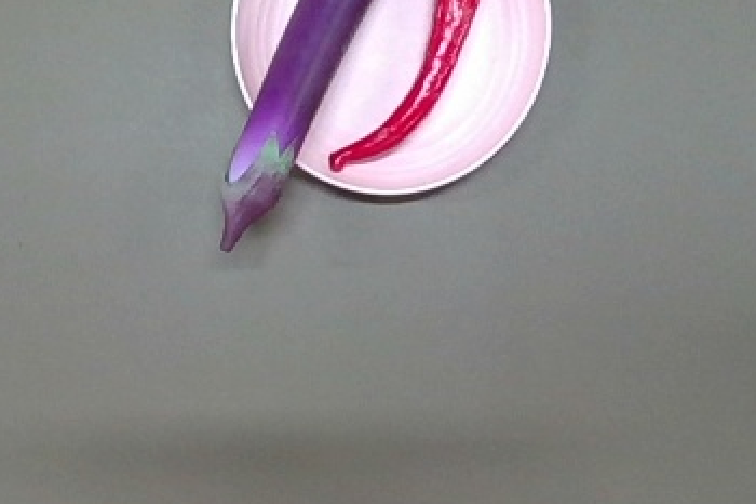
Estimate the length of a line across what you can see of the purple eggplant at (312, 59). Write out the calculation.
Real span ≈ 3.6 cm
Edges: (281, 44), (335, 71)
Apparent span = √((335 − 281)² + (71 − 44)²) = 60 px
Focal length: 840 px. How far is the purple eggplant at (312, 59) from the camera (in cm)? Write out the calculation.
Distance from the camera = focal length × real span / apparent span = 840 × 3.6 / 60 = 50.4 cm
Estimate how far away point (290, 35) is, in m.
0.501
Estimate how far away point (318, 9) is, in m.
0.495
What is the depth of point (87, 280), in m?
0.566
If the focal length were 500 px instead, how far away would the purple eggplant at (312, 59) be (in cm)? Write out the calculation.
Distance from the camera = focal length × real span / apparent span = 500 × 3.6 / 60 = 30.0 cm
